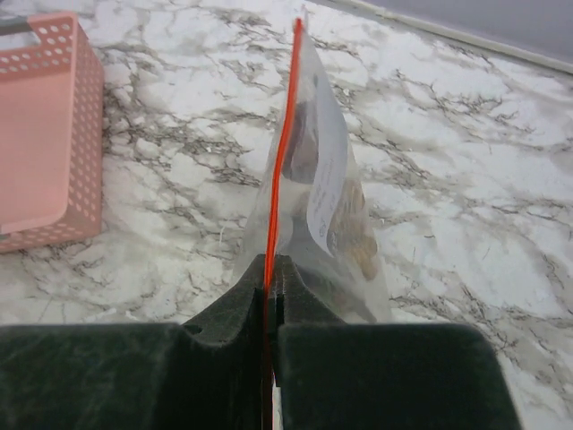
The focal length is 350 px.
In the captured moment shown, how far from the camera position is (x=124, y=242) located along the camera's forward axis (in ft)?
1.38

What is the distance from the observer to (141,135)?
0.47 meters

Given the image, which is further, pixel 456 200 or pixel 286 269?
pixel 456 200

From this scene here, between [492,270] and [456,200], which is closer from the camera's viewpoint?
[492,270]

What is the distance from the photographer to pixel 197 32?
21.26 inches

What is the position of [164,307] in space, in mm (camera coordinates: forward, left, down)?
(391, 138, 101)

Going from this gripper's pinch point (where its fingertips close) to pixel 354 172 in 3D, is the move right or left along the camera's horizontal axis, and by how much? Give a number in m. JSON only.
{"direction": "right", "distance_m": 0.089}

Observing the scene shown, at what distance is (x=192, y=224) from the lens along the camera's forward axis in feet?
1.40

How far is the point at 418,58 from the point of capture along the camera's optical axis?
1.667 feet

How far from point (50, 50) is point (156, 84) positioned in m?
0.14

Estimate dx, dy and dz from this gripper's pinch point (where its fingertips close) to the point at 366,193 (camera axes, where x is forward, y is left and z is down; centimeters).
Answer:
(28.4, -10.3, -4.7)

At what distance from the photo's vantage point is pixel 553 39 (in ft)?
1.62

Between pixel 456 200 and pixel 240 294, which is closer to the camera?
pixel 240 294

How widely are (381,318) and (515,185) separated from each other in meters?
0.24

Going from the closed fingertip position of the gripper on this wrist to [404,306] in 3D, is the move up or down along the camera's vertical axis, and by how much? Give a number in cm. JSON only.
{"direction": "down", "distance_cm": 8.0}

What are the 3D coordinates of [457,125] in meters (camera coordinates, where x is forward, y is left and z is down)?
(0.465, -0.225, -0.120)

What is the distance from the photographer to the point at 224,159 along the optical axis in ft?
1.50

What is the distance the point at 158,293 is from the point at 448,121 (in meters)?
0.42

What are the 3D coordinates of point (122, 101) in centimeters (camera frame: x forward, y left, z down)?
(49.6, 23.5, -16.3)

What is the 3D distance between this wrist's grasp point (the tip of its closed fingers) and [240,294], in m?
0.05

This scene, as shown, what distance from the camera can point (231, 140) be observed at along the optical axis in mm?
467

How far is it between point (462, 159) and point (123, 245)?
1.422 feet

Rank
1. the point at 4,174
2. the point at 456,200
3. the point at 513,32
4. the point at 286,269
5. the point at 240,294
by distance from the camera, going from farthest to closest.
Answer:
the point at 513,32, the point at 4,174, the point at 456,200, the point at 286,269, the point at 240,294

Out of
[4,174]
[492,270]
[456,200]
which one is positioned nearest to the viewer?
[492,270]

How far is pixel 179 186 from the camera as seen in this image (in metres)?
0.44

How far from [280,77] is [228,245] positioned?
0.838 ft

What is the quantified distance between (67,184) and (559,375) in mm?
539
